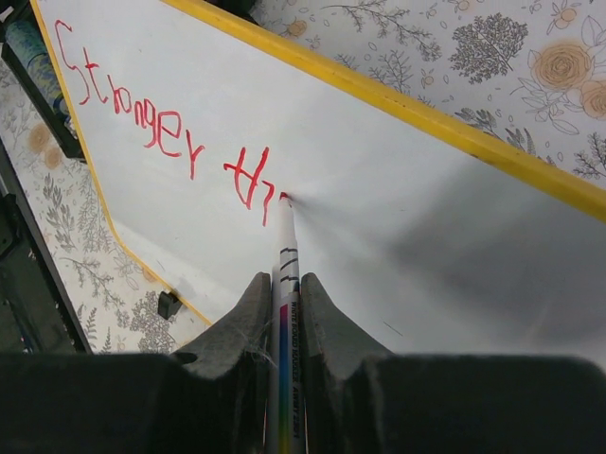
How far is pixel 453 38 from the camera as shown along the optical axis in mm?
362

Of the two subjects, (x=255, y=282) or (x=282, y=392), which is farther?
(x=255, y=282)

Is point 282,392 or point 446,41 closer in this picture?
point 282,392

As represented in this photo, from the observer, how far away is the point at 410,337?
7.51 inches

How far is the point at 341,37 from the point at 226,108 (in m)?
0.259

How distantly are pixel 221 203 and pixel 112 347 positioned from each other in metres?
0.291

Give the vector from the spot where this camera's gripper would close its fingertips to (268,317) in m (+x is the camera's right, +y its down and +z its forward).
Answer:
(-0.003, 0.004, -0.041)

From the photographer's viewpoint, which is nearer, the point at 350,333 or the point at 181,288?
the point at 350,333

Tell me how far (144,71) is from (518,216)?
0.187 m

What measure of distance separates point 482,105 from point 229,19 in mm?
262

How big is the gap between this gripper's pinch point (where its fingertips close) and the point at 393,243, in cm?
4.6

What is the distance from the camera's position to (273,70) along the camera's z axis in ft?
0.502

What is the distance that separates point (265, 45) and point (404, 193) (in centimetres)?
7.4

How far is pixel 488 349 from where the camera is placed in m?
0.163

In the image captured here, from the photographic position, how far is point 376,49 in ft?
1.256

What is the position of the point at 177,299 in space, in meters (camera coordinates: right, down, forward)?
(-0.120, 0.069, 0.385)

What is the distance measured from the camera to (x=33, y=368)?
0.104 feet

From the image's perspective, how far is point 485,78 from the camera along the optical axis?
348mm

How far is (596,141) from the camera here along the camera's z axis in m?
0.316

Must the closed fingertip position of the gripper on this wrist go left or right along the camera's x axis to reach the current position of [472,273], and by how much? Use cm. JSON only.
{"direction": "right", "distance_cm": 6.6}

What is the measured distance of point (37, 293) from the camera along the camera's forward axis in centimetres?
47.6

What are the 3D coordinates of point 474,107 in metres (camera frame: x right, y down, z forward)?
(0.144, -0.100, 0.348)

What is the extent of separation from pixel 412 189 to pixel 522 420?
118 mm

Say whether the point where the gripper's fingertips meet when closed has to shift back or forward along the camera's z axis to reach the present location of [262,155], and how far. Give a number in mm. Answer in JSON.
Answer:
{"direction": "forward", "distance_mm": 36}

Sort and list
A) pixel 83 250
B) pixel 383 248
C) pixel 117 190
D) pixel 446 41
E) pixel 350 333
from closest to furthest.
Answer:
pixel 350 333, pixel 383 248, pixel 117 190, pixel 446 41, pixel 83 250

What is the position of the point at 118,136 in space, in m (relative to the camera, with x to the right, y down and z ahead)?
(-0.125, -0.061, 0.274)

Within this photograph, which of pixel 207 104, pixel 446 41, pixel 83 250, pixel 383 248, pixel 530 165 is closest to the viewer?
pixel 530 165
